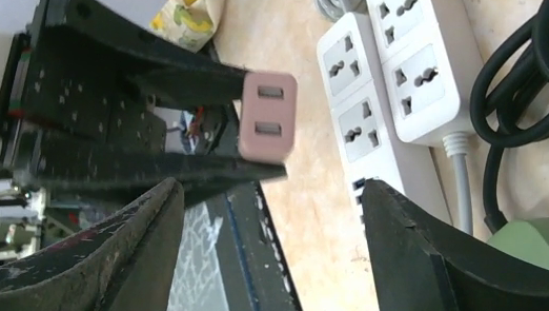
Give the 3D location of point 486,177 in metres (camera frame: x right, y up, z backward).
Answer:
(0.110, -0.011, -0.234)

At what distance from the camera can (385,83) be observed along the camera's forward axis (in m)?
0.28

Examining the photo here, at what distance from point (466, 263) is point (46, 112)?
0.18 metres

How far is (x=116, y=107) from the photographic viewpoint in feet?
0.77

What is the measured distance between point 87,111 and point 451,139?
191 mm

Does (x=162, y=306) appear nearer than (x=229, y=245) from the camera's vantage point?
Yes

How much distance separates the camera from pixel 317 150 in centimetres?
39.7

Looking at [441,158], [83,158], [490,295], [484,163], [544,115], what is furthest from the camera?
[441,158]

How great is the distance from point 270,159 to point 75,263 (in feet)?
0.47

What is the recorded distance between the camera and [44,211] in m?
3.34

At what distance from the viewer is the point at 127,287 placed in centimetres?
9.7

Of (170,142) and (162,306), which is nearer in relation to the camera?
(162,306)

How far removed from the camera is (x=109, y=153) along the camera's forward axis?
0.662 feet

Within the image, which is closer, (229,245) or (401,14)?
(401,14)

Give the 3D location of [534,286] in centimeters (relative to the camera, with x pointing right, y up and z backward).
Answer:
(3.7, -1.8, -6.4)

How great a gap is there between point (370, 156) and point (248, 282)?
25.2cm

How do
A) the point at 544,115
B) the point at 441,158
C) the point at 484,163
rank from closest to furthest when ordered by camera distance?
the point at 544,115 → the point at 484,163 → the point at 441,158

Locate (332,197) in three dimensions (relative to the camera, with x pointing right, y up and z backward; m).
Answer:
(0.048, -0.034, -0.372)

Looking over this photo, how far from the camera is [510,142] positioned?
21.3 cm

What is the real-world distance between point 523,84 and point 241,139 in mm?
142

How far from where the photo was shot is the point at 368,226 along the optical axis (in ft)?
0.46

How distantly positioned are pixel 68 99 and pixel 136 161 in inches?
1.67

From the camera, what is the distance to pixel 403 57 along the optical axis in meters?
0.27
